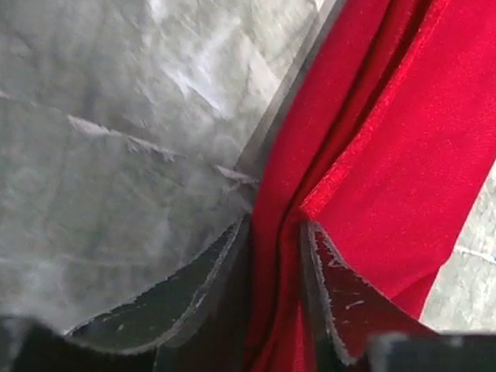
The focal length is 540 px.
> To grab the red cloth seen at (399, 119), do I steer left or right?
right
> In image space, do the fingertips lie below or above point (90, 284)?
above
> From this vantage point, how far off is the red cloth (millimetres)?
164
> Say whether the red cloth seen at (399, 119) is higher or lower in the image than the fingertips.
higher
